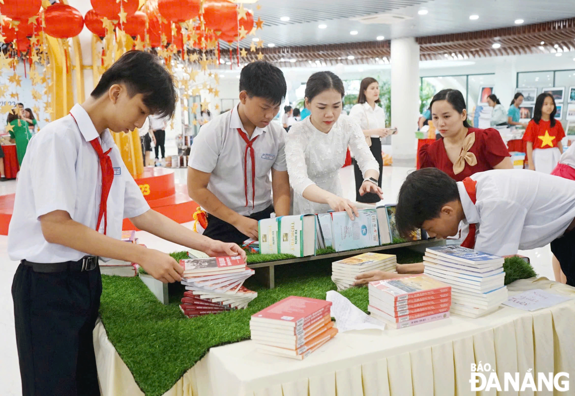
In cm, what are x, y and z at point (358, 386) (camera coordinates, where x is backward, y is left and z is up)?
(-145, -21, -55)

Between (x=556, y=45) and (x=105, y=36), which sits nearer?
(x=105, y=36)

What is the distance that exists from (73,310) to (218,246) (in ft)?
2.00

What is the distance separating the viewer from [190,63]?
14.4 meters

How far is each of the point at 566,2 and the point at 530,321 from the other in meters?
9.78

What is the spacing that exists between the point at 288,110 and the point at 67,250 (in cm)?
1437

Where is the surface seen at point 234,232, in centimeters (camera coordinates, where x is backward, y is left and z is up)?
(-264, 28, -18)

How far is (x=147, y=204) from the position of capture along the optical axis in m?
2.00

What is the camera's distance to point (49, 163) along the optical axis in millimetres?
1451

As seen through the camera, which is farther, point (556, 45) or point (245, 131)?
point (556, 45)

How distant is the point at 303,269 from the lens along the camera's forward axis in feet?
8.19

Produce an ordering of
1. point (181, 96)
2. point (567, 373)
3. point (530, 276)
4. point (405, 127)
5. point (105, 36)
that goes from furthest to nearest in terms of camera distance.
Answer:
point (405, 127) > point (181, 96) > point (105, 36) > point (530, 276) > point (567, 373)

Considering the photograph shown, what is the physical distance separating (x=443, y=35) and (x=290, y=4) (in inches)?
204

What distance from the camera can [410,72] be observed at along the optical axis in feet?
42.9

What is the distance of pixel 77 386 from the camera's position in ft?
5.86

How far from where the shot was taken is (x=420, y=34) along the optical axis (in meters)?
12.8

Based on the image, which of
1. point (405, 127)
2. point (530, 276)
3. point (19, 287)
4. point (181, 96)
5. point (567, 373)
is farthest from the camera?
point (405, 127)

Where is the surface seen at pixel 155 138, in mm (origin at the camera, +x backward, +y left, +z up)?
(-13938, 3686, 1674)

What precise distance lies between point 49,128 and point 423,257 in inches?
55.5

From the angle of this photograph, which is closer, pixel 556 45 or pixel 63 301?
pixel 63 301

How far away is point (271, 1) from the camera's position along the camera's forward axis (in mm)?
9305

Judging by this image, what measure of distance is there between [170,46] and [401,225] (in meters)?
5.30

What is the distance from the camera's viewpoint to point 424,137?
11.3 metres
